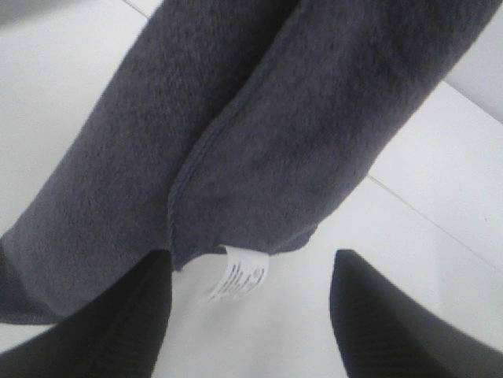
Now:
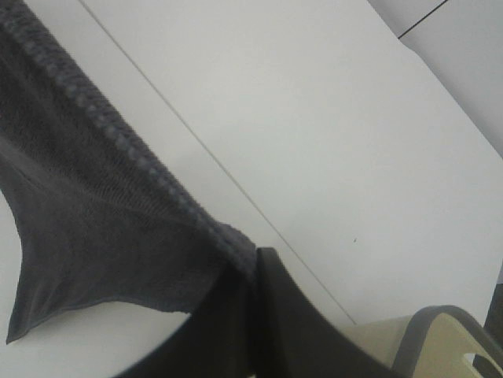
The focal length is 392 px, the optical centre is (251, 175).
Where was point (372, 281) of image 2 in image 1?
out of view
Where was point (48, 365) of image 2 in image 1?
out of view
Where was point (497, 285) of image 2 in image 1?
out of view
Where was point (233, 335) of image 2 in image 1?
on the gripper
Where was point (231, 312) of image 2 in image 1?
on the gripper
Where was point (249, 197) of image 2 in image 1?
[401, 197]
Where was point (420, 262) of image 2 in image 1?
out of view
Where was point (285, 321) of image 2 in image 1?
on the gripper
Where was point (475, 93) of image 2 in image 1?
[494, 90]
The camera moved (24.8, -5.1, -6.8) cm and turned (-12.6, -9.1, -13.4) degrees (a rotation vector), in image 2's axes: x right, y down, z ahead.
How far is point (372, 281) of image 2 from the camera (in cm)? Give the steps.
Match in image 1: out of view, so can't triangulate
Estimated depth: about 54.9 cm
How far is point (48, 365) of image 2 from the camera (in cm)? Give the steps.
Match in image 1: out of view, so can't triangulate
Estimated depth: about 33.9 cm
